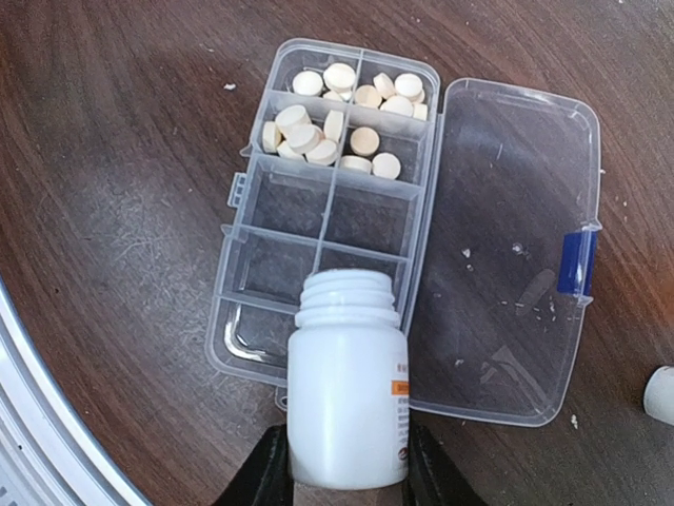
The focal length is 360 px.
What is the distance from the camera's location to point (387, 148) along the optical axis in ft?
0.44

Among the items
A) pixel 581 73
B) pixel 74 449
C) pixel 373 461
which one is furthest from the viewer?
pixel 581 73

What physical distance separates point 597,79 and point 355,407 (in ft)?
0.67

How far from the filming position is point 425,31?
0.14m

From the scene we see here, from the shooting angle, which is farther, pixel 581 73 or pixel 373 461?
pixel 581 73

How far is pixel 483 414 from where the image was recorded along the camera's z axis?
131mm

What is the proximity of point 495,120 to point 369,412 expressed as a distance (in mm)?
131

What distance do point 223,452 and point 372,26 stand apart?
0.652 ft

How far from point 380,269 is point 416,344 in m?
0.03

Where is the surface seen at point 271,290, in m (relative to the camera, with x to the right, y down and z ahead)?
(-0.027, 0.015, 0.132)

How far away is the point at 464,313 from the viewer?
0.14m

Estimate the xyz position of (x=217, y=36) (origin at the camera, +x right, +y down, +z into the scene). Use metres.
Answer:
(-0.058, -0.100, 0.139)

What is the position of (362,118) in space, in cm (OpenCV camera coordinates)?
(0.8, -5.0, 12.9)

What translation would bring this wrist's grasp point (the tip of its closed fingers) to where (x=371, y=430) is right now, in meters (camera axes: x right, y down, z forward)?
(0.005, -0.013, -0.018)

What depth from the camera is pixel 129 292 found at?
0.13m

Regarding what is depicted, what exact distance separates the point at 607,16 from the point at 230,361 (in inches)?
11.41

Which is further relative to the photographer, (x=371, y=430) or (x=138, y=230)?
(x=138, y=230)

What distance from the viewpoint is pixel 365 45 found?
0.466 feet

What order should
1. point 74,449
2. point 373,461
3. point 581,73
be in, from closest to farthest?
point 373,461 < point 74,449 < point 581,73

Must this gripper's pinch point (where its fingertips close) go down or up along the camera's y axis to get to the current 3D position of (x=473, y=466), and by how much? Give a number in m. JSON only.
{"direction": "down", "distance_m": 0.042}

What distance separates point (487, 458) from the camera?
133 millimetres

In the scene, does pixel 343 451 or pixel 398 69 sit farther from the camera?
pixel 398 69

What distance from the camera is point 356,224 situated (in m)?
0.14

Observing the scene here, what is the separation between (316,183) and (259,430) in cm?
10.1

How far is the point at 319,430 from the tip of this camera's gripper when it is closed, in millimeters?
22

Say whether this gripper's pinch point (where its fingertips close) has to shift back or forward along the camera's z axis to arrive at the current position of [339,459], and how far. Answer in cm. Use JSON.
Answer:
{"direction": "back", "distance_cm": 2.0}

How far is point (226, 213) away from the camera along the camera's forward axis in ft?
0.44
